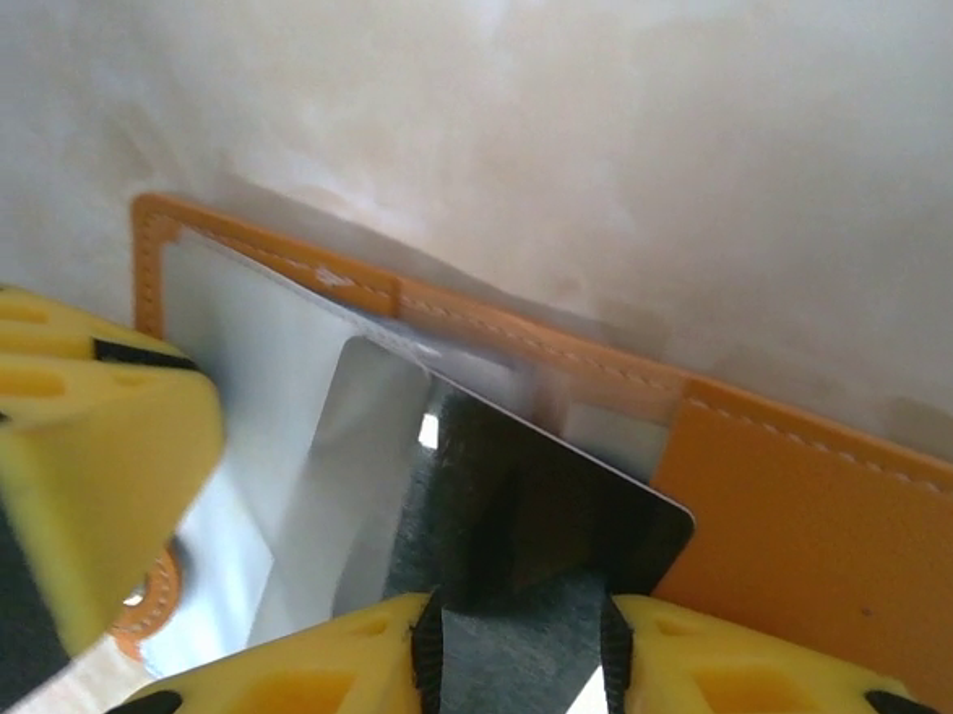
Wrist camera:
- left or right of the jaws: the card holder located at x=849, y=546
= right
